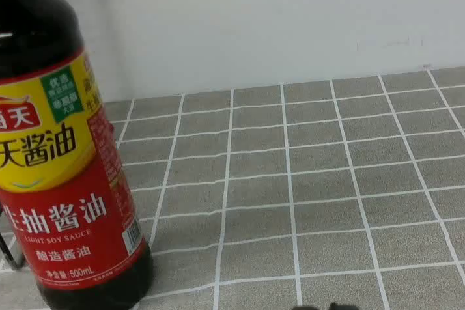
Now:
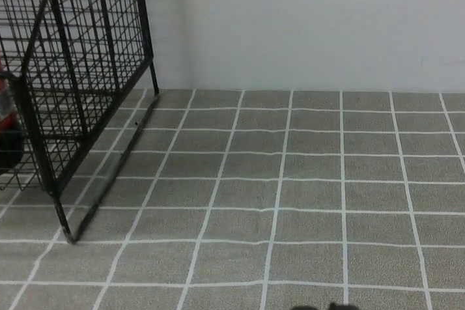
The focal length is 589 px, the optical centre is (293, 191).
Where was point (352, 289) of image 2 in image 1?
[304, 279]
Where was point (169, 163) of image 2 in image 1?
hidden
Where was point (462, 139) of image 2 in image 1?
[403, 118]
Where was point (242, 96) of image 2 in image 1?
[182, 101]
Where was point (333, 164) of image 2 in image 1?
[279, 158]
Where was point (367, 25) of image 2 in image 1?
[298, 16]
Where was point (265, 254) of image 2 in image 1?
[215, 257]
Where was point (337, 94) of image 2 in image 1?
[278, 88]
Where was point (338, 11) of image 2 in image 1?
[267, 5]
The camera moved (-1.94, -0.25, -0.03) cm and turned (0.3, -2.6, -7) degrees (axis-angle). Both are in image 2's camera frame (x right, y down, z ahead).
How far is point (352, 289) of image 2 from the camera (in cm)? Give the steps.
In image 1: (304, 279)
Lens distortion: small
Corrected for the turn = (304, 279) rotated by (-0.3, 2.6, 7) degrees = (320, 285)
Parallax in x = 320 - 352 = -32 px
Pixels from centre = 320 - 293 = 27 px
Depth = (focal length * move right - pixels from centre * move ahead) / parallax = (589 * (-1.94) - 27 * (-0.03)) / (-32) = (-1142.66 - (-0.81)) / (-32) = -1141.85 / (-32) = 35.7 cm
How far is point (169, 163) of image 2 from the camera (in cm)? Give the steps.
In image 1: hidden, so can't triangulate
Estimated depth: about 46.1 cm
